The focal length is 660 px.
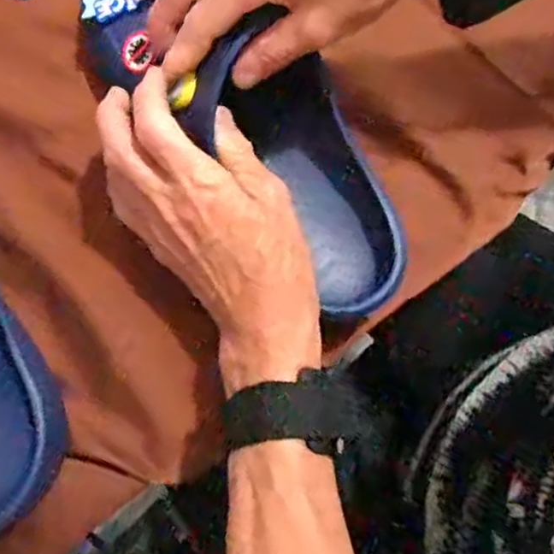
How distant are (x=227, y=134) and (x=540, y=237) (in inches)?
13.22

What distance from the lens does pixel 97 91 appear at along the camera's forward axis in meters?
0.410

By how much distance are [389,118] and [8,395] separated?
282mm

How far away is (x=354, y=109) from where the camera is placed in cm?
41.8

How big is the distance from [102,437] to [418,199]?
0.780 feet

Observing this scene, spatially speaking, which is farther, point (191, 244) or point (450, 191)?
point (450, 191)

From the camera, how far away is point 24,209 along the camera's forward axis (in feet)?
1.296

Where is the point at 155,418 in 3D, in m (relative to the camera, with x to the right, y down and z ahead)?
(-0.071, 0.079, 0.391)

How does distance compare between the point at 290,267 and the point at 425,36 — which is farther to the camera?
the point at 425,36

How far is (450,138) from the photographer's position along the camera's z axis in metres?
0.424

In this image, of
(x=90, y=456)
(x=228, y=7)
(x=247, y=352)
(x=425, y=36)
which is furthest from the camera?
(x=425, y=36)

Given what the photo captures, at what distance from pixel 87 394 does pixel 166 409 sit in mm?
46

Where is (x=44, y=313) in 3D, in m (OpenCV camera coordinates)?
(-0.139, 0.022, 0.388)

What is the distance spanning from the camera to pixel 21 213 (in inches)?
15.51

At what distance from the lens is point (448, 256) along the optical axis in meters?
0.431

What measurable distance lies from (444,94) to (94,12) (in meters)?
0.230

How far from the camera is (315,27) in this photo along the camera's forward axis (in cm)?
30.1

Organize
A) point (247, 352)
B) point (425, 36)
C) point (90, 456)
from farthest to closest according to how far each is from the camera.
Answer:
point (425, 36) → point (90, 456) → point (247, 352)

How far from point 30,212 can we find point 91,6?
13.4 centimetres

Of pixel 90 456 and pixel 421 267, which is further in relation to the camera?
pixel 421 267

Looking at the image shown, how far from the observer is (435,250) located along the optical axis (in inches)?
16.94

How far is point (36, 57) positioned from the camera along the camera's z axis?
407 mm

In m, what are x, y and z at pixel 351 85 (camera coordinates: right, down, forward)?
(0.048, -0.123, 0.418)
